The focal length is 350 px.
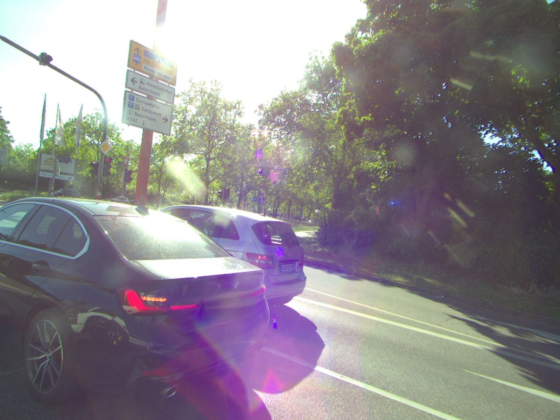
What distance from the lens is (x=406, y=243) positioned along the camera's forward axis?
569 inches

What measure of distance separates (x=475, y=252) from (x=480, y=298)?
116 inches

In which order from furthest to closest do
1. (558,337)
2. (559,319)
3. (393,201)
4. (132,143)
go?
(132,143), (393,201), (559,319), (558,337)

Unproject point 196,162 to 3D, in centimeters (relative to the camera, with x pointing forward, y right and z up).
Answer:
(4094, -998, 540)

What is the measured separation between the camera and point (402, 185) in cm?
1326

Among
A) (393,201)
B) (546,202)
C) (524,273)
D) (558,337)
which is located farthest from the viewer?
(393,201)

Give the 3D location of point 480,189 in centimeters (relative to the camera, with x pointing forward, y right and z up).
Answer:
(1549, 868, 87)

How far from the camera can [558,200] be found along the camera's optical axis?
1396 centimetres

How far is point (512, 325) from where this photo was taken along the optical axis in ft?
25.1

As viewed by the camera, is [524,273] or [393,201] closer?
[524,273]

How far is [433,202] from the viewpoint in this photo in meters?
16.3

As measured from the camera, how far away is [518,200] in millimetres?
14005

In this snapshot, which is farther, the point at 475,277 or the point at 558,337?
the point at 475,277

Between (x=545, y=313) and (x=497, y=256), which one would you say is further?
(x=497, y=256)

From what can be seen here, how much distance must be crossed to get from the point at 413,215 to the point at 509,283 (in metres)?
4.93

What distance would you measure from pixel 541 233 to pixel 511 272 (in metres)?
2.39

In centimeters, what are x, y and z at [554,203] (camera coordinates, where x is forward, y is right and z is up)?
(1490, 1134, 26)

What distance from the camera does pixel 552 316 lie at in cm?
860

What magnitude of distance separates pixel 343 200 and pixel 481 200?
18424 mm

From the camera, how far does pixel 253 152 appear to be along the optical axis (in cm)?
3383

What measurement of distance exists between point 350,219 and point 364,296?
8.69 m

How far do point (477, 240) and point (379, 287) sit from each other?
5.02 meters

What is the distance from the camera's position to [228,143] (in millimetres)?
32883
